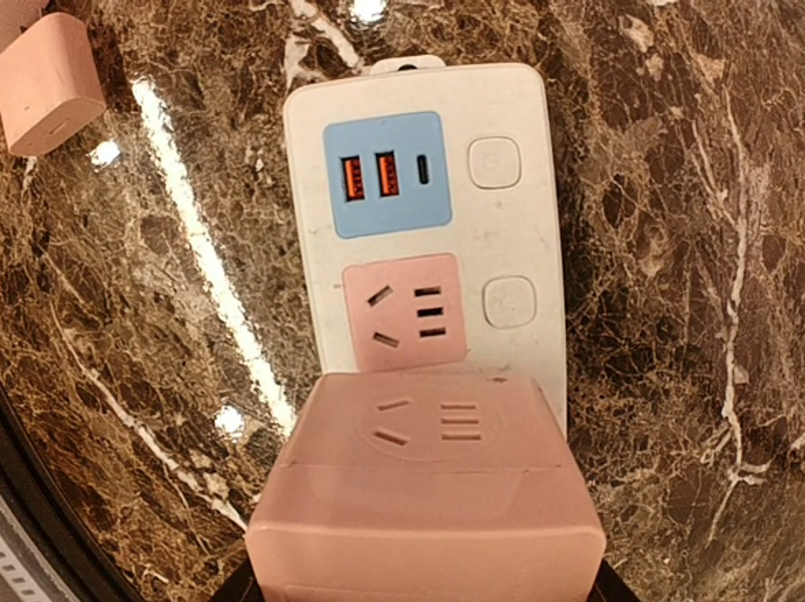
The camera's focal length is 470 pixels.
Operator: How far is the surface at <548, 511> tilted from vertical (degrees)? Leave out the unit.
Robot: 5
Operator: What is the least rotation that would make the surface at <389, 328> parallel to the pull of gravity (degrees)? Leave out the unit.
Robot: 87
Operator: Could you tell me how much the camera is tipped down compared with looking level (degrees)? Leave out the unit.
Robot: 78
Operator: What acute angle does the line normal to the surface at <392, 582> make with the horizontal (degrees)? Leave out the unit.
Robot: 87
